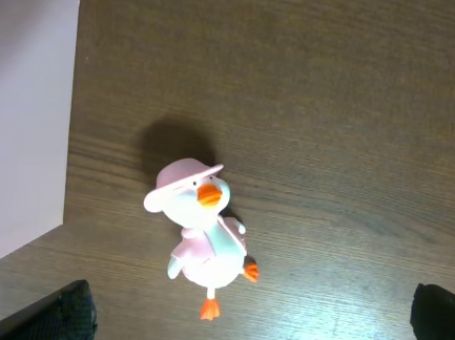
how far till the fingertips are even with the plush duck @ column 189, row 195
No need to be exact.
The plush duck @ column 189, row 195: 15 centimeters.

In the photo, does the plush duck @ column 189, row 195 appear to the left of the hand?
yes

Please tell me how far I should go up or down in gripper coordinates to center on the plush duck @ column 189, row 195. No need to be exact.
It's 5 centimeters down.

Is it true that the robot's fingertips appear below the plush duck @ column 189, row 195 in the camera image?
Yes.

